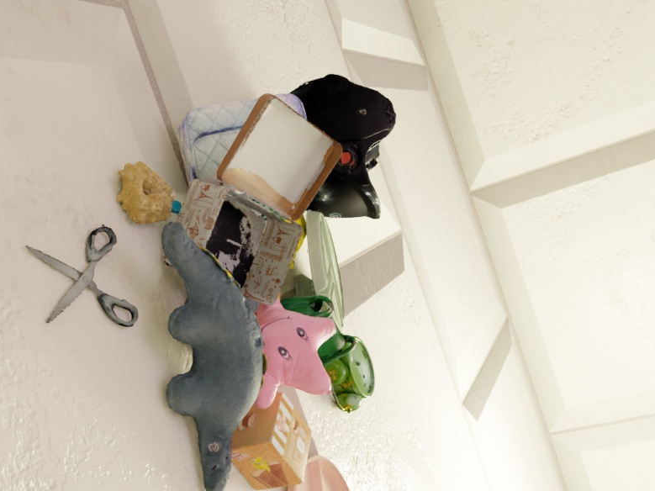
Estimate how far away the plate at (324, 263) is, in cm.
135.3
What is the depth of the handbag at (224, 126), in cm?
114.9
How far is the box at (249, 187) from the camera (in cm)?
107.5
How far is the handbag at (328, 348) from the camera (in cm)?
124.8
